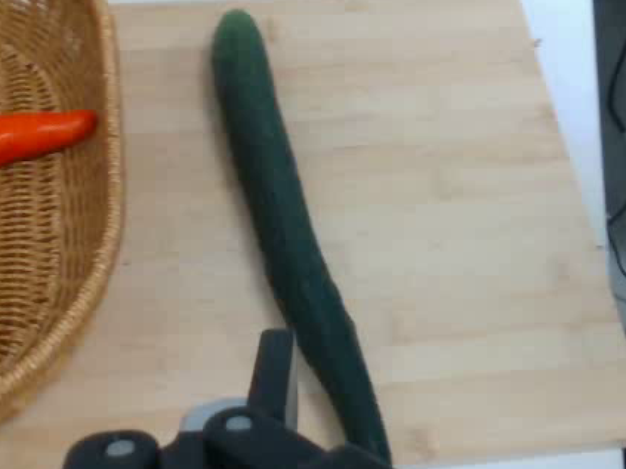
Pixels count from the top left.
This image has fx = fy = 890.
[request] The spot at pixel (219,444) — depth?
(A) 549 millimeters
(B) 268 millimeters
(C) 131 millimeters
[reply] C
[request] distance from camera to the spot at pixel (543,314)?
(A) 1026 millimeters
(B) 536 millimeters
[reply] B
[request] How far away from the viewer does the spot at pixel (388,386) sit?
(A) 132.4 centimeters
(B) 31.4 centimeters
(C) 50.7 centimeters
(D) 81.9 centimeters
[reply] C
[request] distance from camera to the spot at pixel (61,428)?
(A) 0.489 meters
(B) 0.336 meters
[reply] A
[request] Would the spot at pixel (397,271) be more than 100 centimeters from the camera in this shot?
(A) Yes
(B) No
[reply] B
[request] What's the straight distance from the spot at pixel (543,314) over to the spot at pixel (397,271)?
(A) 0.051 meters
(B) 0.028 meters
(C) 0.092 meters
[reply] C
